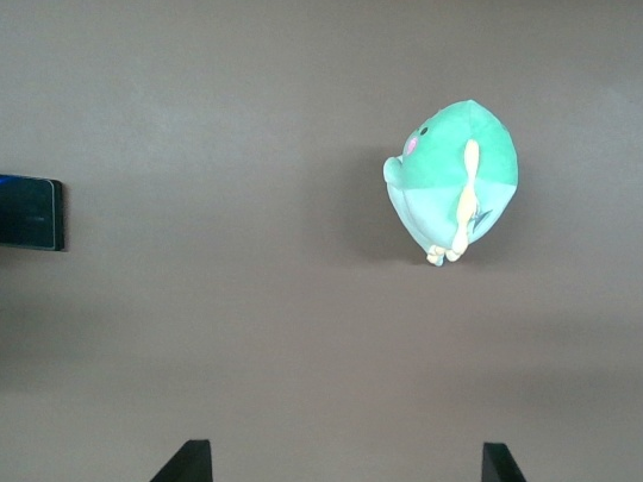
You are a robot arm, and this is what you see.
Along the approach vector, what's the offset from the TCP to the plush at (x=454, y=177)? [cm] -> 22.9 cm
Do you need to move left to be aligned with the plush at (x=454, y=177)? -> no
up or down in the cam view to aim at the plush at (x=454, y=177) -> up
